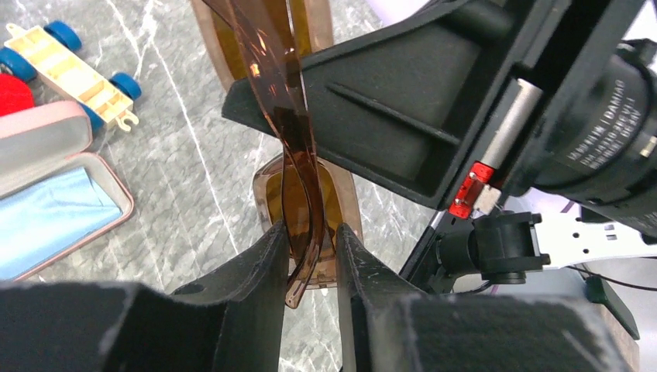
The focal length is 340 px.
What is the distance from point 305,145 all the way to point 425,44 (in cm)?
5.2

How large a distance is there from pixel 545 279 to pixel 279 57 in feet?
2.49

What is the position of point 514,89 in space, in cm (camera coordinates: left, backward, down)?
(-5.8, -10.3, -3.1)

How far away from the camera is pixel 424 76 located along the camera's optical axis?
11.2 cm

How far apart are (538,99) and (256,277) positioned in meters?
0.10

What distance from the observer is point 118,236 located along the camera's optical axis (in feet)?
0.98

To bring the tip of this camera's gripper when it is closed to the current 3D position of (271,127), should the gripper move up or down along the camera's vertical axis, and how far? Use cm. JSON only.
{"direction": "up", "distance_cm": 3.8}

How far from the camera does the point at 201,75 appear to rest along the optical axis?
0.39 metres

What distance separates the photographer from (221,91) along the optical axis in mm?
394

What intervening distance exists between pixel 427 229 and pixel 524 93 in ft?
1.42

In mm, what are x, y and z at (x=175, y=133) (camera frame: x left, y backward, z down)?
(161, -352, -57)

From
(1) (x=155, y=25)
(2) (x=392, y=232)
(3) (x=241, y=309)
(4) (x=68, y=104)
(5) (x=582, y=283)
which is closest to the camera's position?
(3) (x=241, y=309)

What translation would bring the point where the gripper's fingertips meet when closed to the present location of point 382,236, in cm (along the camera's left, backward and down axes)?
(-8.2, -31.4, 5.0)

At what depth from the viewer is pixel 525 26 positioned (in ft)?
0.32

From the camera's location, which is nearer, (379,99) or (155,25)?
(379,99)

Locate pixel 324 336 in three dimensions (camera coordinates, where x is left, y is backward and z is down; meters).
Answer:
(0.004, -0.379, 0.169)

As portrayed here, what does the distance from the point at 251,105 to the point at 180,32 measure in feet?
1.13

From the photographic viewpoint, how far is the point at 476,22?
103 millimetres

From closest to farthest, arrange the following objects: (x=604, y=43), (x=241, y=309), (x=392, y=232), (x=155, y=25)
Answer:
(x=241, y=309) → (x=604, y=43) → (x=155, y=25) → (x=392, y=232)

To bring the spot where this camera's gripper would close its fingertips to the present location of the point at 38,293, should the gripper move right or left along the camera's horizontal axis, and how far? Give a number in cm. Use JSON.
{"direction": "left", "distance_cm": 2.3}

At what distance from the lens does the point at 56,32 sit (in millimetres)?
290

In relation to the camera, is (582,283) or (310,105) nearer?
(310,105)

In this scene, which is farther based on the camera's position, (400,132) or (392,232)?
(392,232)

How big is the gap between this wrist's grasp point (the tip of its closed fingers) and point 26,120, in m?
0.21

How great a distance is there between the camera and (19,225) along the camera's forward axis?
0.26m

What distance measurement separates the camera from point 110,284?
3.5 cm

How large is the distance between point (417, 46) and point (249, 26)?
2.12 inches
